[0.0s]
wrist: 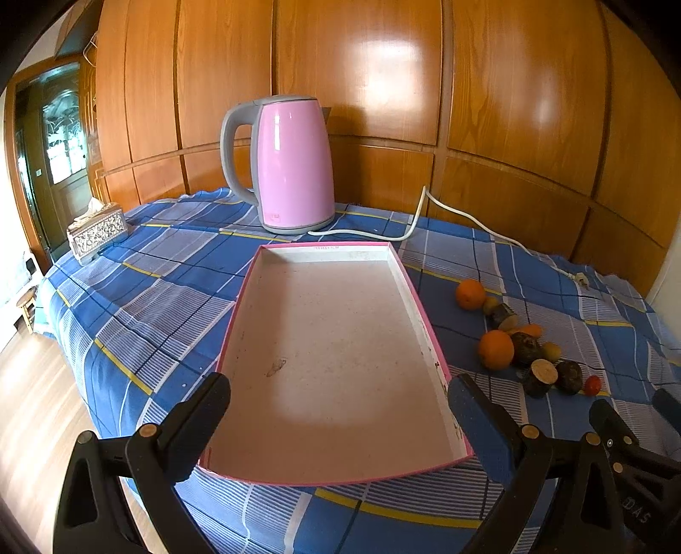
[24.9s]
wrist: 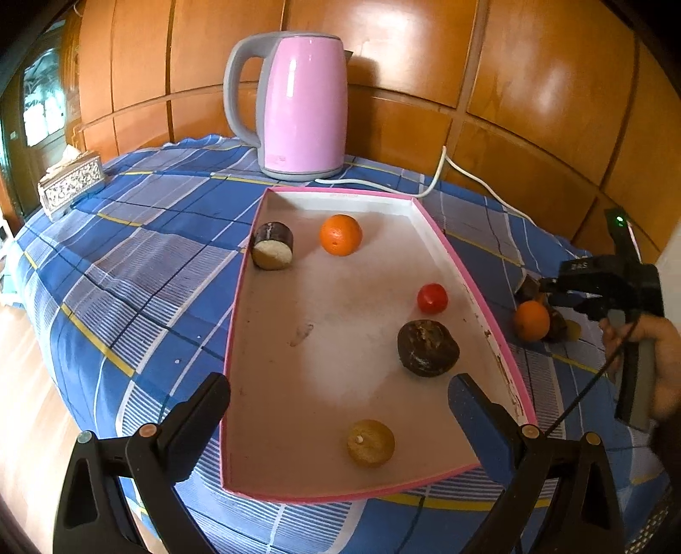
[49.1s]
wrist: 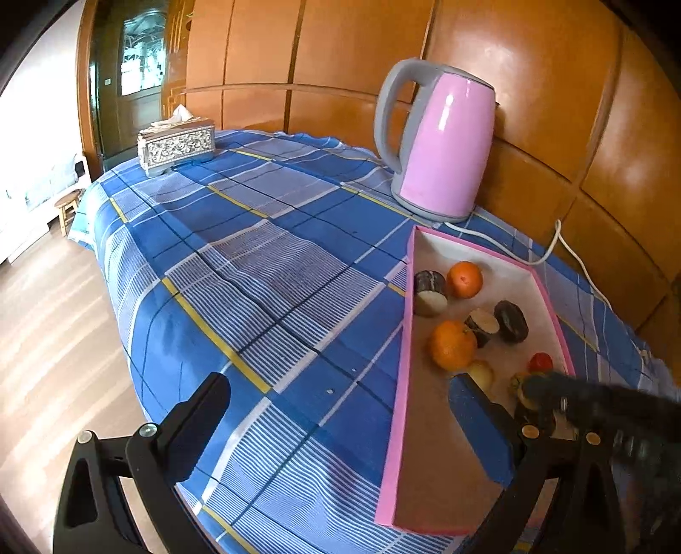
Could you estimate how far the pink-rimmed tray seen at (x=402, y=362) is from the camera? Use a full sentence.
From the look of it, the pink-rimmed tray seen at (x=402, y=362) is 17.0 cm from the camera.
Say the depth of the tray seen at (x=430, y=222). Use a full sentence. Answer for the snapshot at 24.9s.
The tray seen at (x=430, y=222) has a depth from the camera of 26.9 cm.
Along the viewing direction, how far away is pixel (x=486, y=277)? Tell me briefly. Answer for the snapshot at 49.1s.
The camera is separated from pixel (x=486, y=277) by 28.9 cm.
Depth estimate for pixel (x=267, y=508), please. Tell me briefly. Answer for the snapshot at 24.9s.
The depth of pixel (x=267, y=508) is 10.9 cm.
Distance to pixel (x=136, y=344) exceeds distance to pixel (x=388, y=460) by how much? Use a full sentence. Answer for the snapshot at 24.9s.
Seen from the camera, pixel (x=136, y=344) lies further off than pixel (x=388, y=460) by about 2.6 cm.
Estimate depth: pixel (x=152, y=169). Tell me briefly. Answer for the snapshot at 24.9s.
Measured from the camera, pixel (x=152, y=169) is 41.2 cm away.
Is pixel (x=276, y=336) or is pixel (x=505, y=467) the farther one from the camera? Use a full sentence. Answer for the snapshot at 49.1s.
Comparing pixel (x=505, y=467) and pixel (x=276, y=336), the more distant object is pixel (x=276, y=336).
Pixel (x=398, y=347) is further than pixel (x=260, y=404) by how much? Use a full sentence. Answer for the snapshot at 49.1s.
Along the viewing axis, pixel (x=398, y=347) lies beyond pixel (x=260, y=404) by 4.5 cm.
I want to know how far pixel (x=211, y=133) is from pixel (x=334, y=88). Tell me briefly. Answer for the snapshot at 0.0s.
Straight-line distance, pixel (x=211, y=133) to pixel (x=334, y=88): 37.7 cm.
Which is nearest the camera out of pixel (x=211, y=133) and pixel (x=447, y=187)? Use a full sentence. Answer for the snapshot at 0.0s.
Pixel (x=211, y=133) and pixel (x=447, y=187) differ in depth, and the closer of them is pixel (x=447, y=187).
